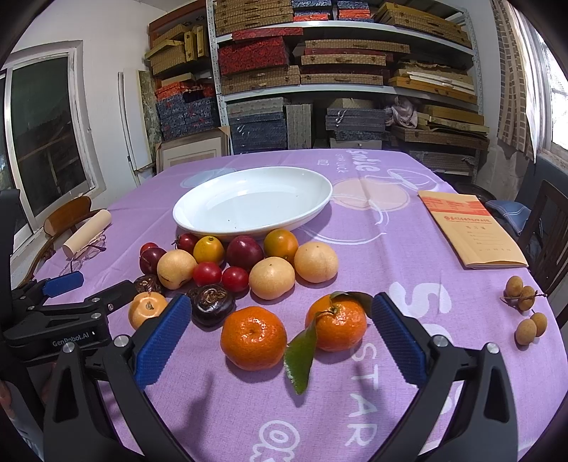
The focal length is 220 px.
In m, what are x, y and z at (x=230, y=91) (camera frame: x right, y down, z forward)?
(-0.336, -0.955, 1.210)

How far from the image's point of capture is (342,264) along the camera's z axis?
0.764ft

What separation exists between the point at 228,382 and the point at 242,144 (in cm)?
151.9

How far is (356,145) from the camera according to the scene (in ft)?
4.186

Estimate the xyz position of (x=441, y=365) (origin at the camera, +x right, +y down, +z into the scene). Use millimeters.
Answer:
(54, 44, 48)

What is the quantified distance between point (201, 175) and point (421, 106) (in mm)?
1501

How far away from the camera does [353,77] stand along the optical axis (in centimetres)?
104.0

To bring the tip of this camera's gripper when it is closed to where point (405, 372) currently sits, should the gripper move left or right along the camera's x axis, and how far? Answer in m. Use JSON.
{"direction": "right", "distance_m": 0.049}

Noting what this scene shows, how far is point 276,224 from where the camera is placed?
9.55 inches

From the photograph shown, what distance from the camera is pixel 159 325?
0.076m

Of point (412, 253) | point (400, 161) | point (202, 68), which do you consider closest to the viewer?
point (412, 253)

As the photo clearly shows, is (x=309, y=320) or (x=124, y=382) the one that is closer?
(x=124, y=382)

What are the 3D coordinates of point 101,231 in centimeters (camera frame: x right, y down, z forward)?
(-40.8, -0.7, 37.4)

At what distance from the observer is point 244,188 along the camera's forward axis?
0.428 m

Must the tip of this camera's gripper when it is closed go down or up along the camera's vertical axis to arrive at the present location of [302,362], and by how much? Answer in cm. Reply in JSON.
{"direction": "down", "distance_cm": 4.1}

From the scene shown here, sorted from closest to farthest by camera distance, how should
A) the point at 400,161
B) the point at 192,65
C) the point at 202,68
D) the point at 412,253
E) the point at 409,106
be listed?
1. the point at 412,253
2. the point at 400,161
3. the point at 409,106
4. the point at 192,65
5. the point at 202,68

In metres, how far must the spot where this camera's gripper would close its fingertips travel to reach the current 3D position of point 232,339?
0.046

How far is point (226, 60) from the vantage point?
101.9cm

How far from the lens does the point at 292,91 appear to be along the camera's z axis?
1.170 meters

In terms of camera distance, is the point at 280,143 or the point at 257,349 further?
the point at 280,143

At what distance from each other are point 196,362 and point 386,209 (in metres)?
0.335

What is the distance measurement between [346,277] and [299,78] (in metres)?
1.352

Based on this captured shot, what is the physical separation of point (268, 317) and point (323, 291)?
8.0cm

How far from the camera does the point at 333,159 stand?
23.61 inches

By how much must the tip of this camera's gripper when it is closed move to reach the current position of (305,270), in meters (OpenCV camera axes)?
(0.023, -0.002, 0.077)

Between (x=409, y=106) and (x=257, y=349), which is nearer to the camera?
(x=257, y=349)

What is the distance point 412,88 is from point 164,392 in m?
1.594
